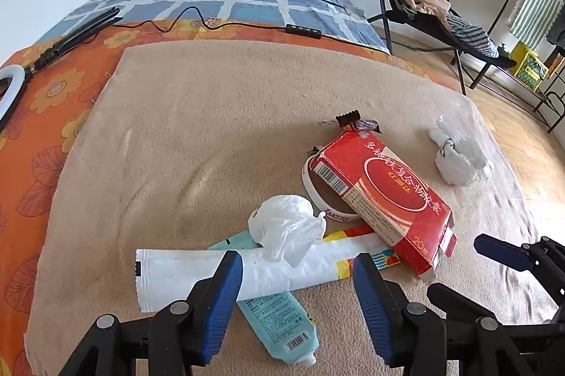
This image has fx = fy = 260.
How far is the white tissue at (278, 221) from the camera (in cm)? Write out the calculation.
True size ≈ 4.1 cm
Endpoints: (260, 206), (309, 249)
Size in pixels = √((309 − 260)² + (249 − 206)²) = 65 px
Depth = focal length × true size ÷ size in pixels = 260 × 4.1 ÷ 65 = 16.4 cm
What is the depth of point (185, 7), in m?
0.476
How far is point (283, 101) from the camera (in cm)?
28.3
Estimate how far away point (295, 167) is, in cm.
23.8
